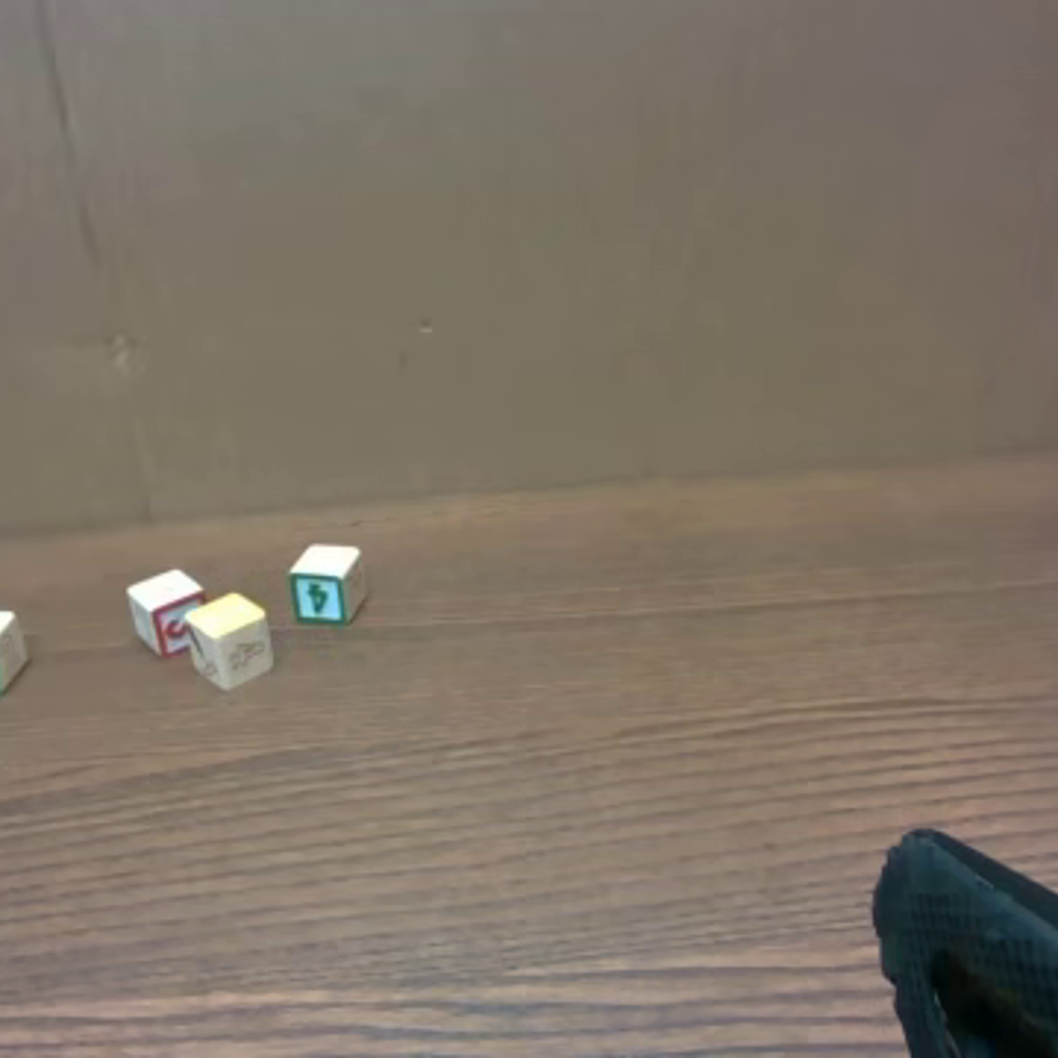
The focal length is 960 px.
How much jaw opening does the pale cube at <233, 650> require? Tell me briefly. The pale cube at <233, 650>: about 3.8 cm.
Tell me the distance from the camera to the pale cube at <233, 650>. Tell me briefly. That's 44.9 cm.
